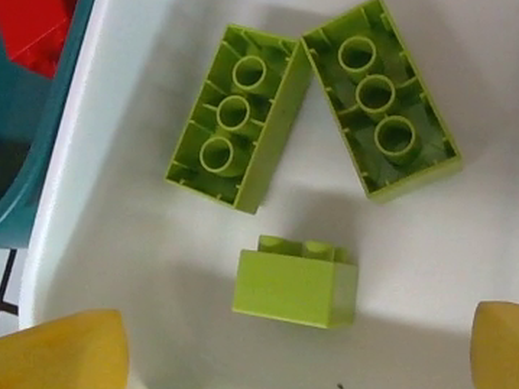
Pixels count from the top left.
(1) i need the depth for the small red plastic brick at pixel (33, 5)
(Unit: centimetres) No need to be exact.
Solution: 24 cm
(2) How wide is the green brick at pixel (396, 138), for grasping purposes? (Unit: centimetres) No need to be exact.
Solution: 3 cm
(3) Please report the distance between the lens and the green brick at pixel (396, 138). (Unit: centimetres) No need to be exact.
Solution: 19 cm
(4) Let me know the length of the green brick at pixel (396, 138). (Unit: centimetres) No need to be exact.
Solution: 6 cm
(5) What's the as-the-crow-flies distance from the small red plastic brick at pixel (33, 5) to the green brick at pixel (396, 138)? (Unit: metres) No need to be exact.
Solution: 0.16 m
